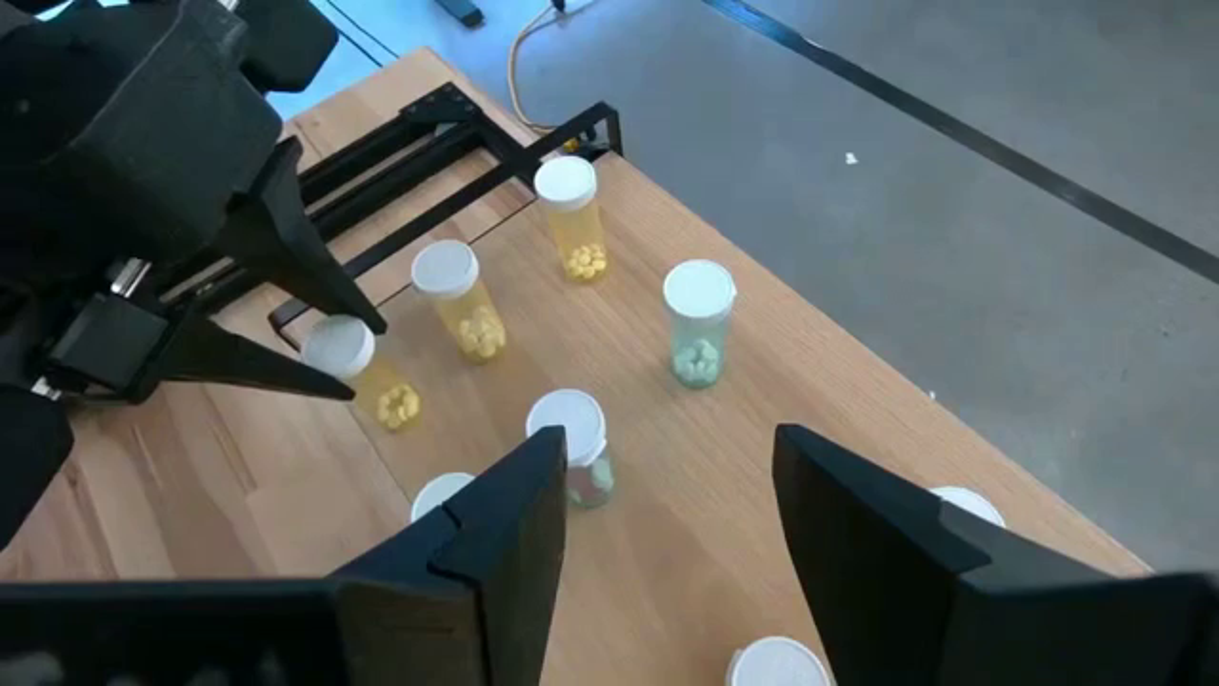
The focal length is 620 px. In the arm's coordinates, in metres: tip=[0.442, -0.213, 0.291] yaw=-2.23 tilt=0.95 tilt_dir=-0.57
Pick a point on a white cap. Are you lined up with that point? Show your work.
White cap: at (564, 408)
Going straight down, the gripper lands at: (697, 606)
Gap right in the picture ≈ -0.040 m
Gap up in the picture ≈ 0.053 m
Picture right, in the arm's axes = (cos(yaw), sin(yaw)) = (cos(-2.23), sin(-2.23)) = (-0.612, -0.790)
Picture up, in the arm's axes = (-sin(yaw), cos(yaw)) = (0.790, -0.612)
Move = gap right × picture right + gap up × picture up = -0.040 × (-0.612, -0.790) + 0.053 × (0.790, -0.612) = (0.066, -0.001) m
Goal = tip + move = (0.442, -0.213) + (0.066, -0.001) = (0.508, -0.214) m
Distance to move = √(0.066² + (-0.001)²) = 0.066 m
Lined up (within 0.02 m)? 0.066 ≥ 0.02, so no
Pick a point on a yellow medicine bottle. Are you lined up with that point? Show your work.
Yellow medicine bottle: at (564, 180)
Going straight down, the gripper lands at: (697, 606)
Gap right in the picture ≈ -0.045 m
Gap up in the picture ≈ 0.160 m
Picture right, in the arm's axes = (cos(yaw), sin(yaw)) = (cos(-2.23), sin(-2.23)) = (-0.612, -0.790)
Picture up, in the arm's axes = (-sin(yaw), cos(yaw)) = (0.790, -0.612)
Move = gap right × picture right + gap up × picture up = -0.045 × (-0.612, -0.790) + 0.160 × (0.790, -0.612) = (0.154, -0.062) m
Goal = tip + move = (0.442, -0.213) + (0.154, -0.062) = (0.596, -0.275) m
Distance to move = √(0.154² + (-0.062)²) = 0.166 m
Lined up (within 0.02 m)? 0.166 ≥ 0.02, so no
